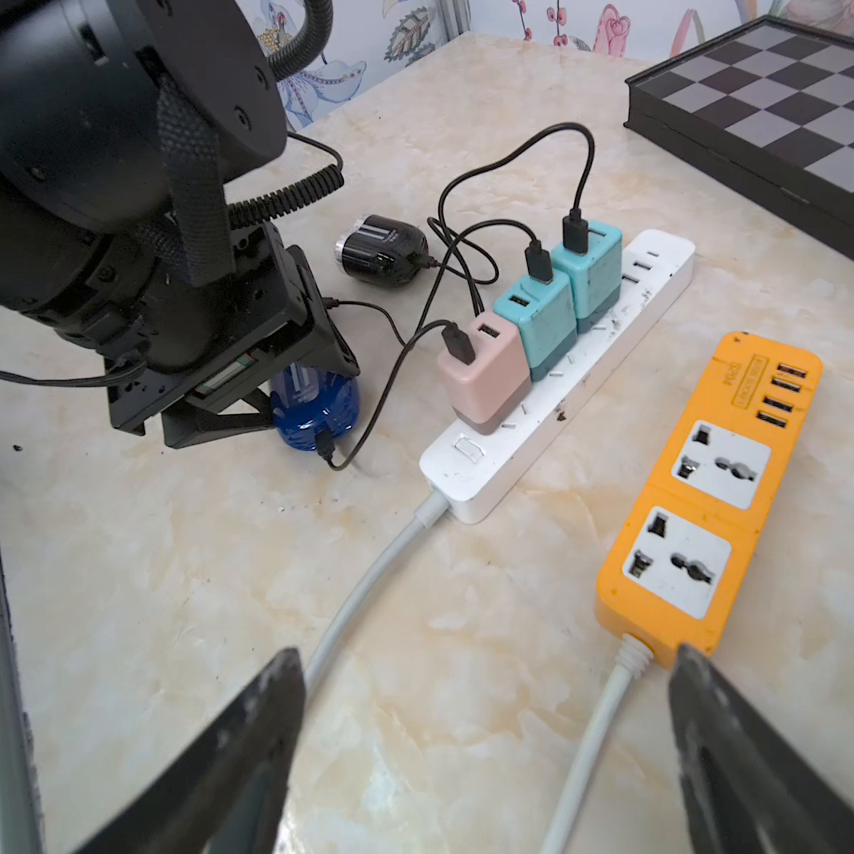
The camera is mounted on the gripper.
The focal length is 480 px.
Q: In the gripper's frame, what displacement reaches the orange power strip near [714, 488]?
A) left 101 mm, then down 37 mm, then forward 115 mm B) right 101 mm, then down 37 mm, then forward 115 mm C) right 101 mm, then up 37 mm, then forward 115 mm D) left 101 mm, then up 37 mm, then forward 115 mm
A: B
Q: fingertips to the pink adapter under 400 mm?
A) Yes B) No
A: A
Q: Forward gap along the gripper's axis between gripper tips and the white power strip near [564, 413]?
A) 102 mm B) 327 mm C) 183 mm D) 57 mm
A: C
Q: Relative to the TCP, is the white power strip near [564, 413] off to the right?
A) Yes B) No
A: A
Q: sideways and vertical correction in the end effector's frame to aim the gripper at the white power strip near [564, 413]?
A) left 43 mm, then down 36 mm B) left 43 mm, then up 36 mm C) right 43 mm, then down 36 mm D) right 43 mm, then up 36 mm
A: C
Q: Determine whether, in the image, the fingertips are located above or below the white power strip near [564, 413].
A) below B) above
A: A
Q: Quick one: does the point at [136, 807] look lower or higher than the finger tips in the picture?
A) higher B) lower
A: B
